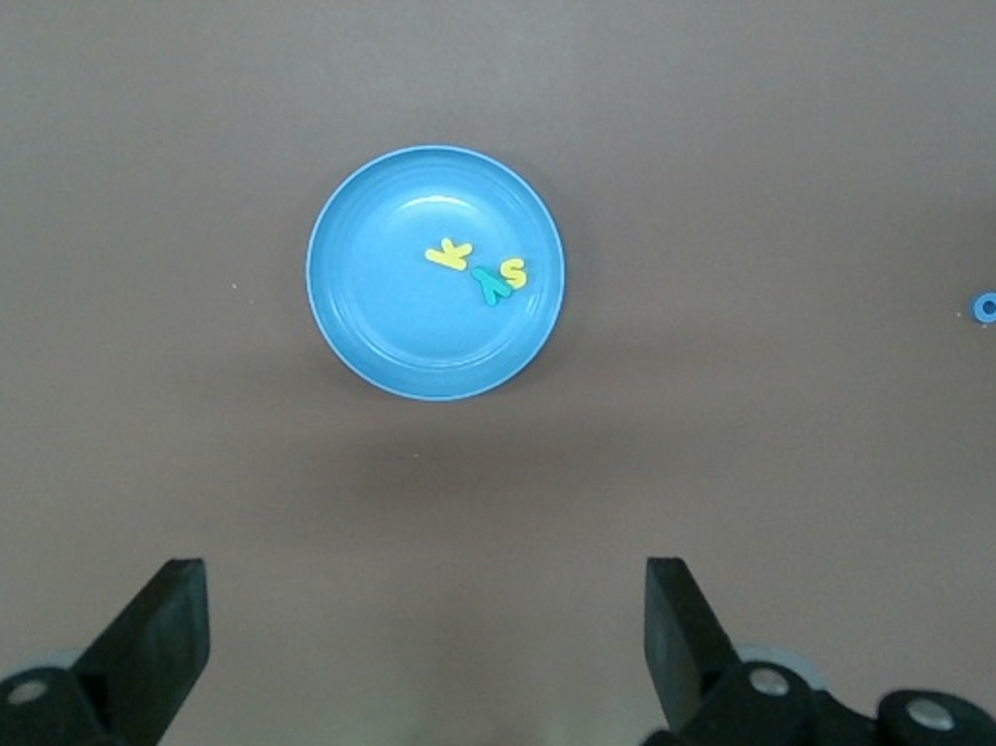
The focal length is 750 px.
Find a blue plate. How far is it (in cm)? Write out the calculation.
Location: (434, 248)
Opposite edges: (308, 273), (563, 273)
Size in the image = 563 - 308 = 255 px
Real size: about 19.6 cm
Depth = focal length * real size / size in the image = 750 * 19.6 / 255 = 57.6 cm
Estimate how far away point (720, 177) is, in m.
0.580
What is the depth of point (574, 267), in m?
0.591
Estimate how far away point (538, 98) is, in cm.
57.1
